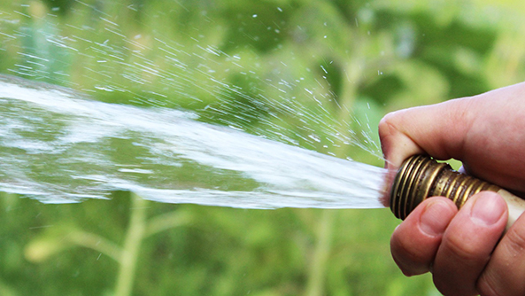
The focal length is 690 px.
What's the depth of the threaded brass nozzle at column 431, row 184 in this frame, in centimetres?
28.0 centimetres
